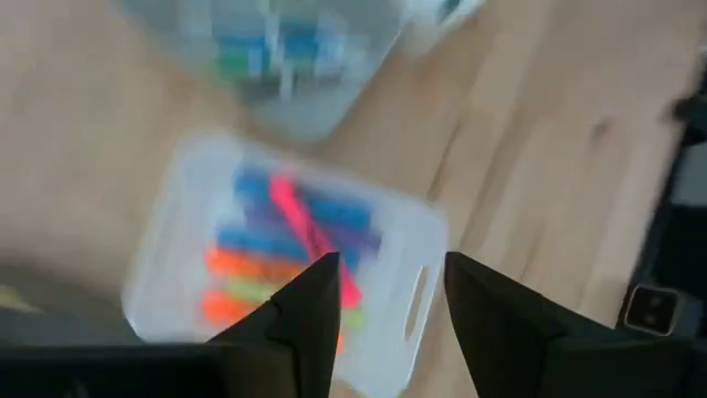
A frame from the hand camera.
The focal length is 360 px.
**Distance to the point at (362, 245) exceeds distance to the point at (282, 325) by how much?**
26.0 cm

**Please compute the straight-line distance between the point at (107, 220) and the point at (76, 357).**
32.1 cm

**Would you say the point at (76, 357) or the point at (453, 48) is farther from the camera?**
the point at (453, 48)

